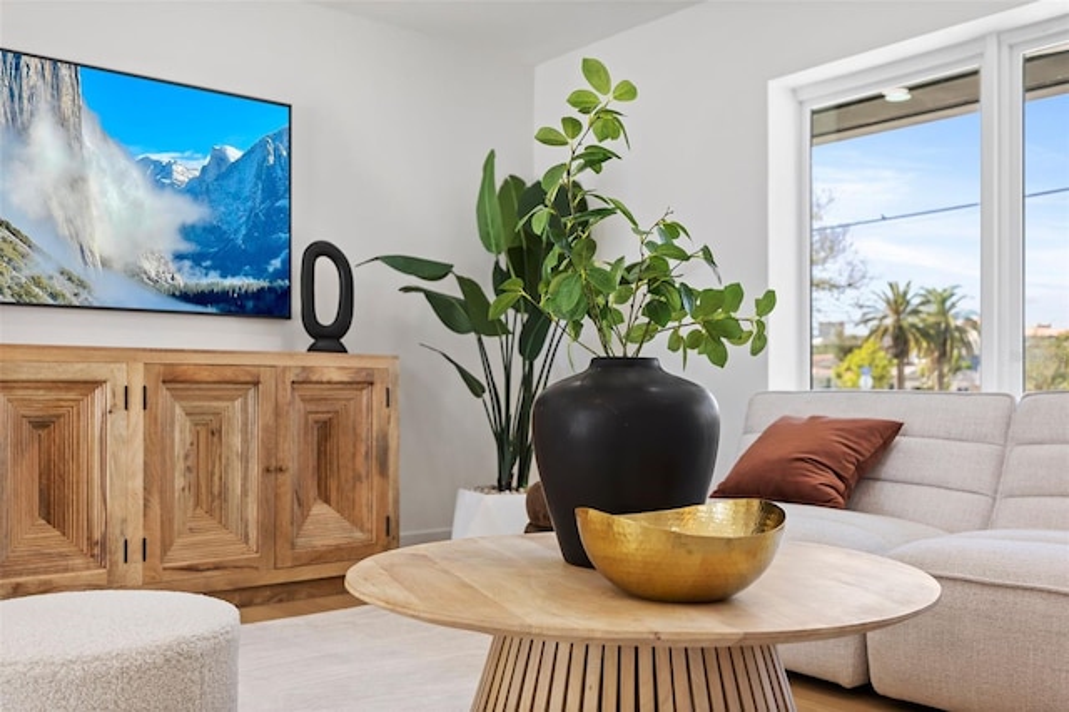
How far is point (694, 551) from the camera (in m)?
1.262
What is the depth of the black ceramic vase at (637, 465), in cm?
147.9
